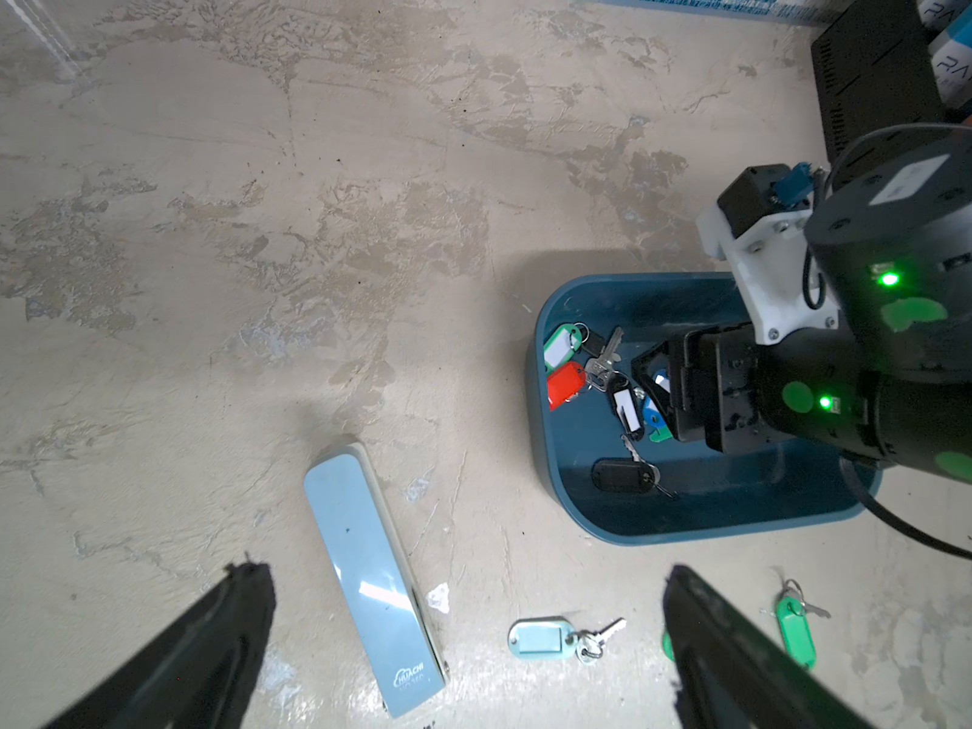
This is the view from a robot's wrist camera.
What direction, left or right, puts the gripper in line with the black tag near column 618, row 477?

right

What direction, left or right, puts the gripper in line with the red tag near column 565, row 383?

right

What direction, left or right, puts the gripper in line with the green-and-white tag near column 562, row 345?

right

